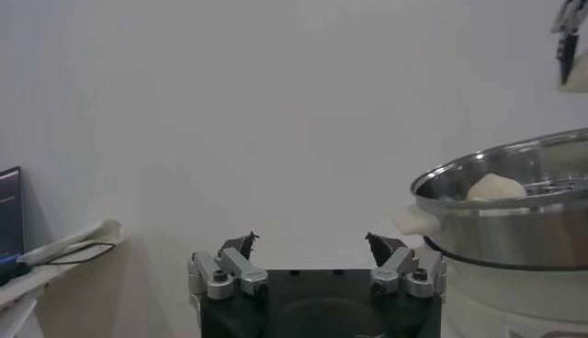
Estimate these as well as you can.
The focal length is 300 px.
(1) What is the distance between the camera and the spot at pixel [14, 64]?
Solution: 68.9 cm.
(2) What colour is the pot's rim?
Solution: Shiny silver
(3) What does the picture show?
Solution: It shows a robot gripper's view of a plain wall, with a shiny metal pot holding a pale bun-like item on the right.
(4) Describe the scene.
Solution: A black and grey gripper reaches up from the bottom of the view, in front of a plain pale wall. On the right is a round metal pot with a pale handle and a whitish, bun-like item inside, and another gripper tip holds a similar pale item above it. On the left, part of a dark screen and a cable rest on a white surface.
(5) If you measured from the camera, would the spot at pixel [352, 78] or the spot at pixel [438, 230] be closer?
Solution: The spot at pixel [438, 230] is closest.
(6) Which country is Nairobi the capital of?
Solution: Nairobi is the capital of Kenya.
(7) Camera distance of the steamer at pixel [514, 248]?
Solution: Roughly 28.8 cm from the viewpoint.
